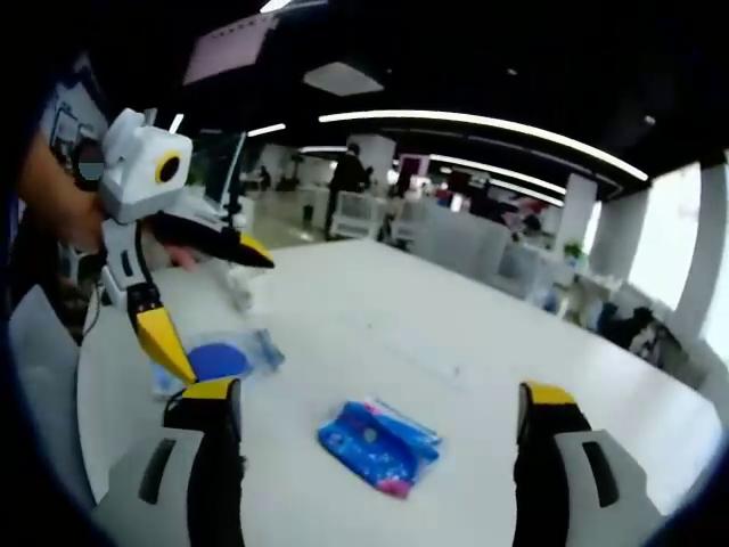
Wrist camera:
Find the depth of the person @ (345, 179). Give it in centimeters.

336.9 centimeters.

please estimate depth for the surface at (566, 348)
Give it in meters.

I'd estimate 0.523 meters.

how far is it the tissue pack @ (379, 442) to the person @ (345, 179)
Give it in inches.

I'd say 140.5 inches.

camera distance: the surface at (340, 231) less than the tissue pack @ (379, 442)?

nope

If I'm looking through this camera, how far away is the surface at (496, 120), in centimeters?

It's 283.8 centimeters away.

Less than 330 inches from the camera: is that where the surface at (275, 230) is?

yep

